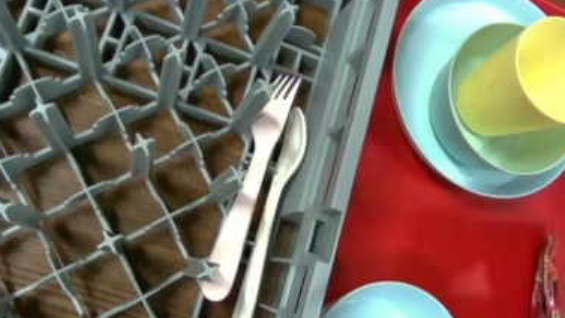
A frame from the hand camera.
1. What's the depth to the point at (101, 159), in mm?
Around 329 mm.
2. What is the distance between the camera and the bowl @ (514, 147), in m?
The bowl @ (514, 147) sits about 0.39 m away.
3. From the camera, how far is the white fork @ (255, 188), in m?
Looks like 0.32 m.
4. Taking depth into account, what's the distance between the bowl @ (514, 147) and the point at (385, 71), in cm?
roughly 12 cm
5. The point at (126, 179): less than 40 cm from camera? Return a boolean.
true
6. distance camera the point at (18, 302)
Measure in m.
Approximately 0.30 m.
